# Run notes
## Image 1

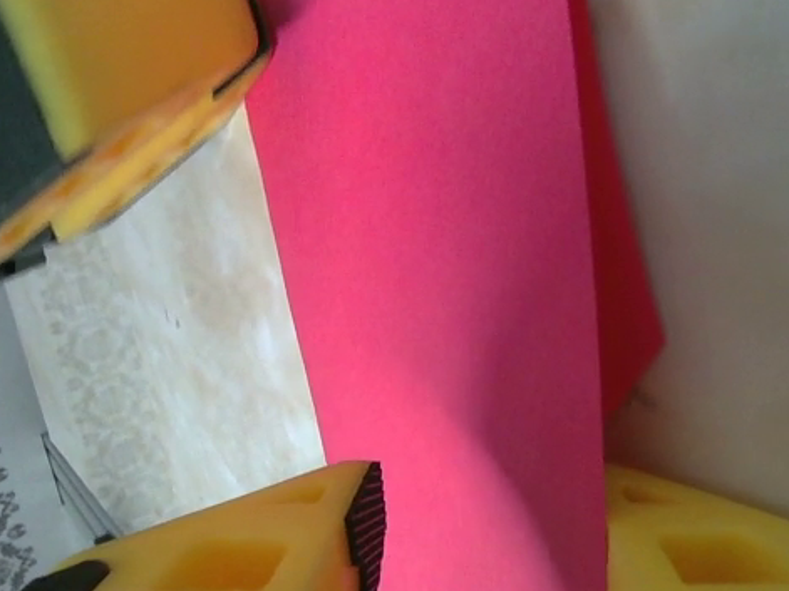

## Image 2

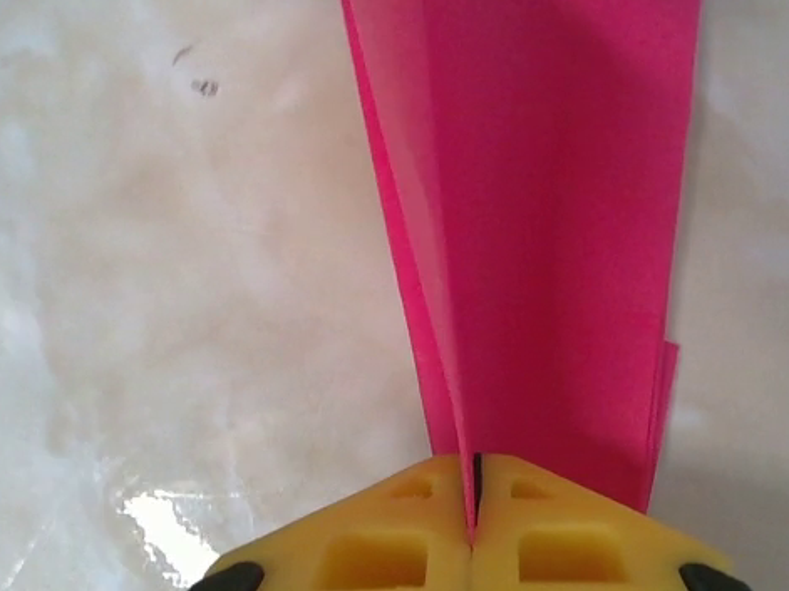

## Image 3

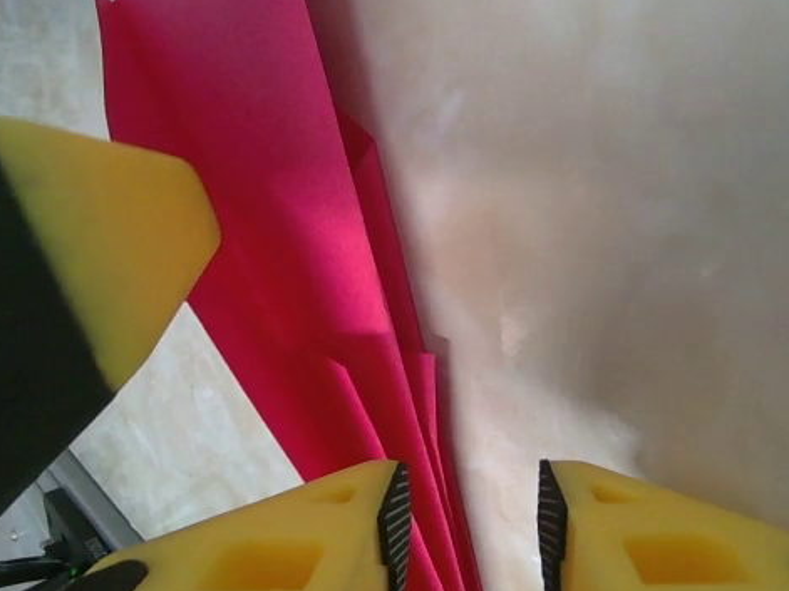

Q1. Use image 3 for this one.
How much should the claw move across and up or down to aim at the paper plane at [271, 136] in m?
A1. 0.040 m left, then 0.034 m up.

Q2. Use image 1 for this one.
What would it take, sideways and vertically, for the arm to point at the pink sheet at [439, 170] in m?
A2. 0.005 m left, then 0.038 m up.

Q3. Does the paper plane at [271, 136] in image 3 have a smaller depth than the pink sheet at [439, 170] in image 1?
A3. No.

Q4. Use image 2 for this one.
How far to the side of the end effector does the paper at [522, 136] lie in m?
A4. 0.008 m right.

